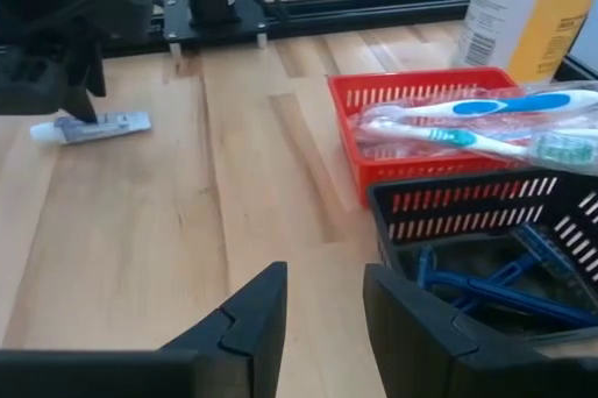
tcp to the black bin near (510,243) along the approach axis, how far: Approx. 14.5 centimetres.
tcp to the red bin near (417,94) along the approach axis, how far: Approx. 24.7 centimetres.
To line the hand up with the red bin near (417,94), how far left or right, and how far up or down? Right by 9.2 centimetres; up by 3.6 centimetres.
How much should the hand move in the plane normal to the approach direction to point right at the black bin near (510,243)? Right by 13.8 centimetres; down by 5.8 centimetres.
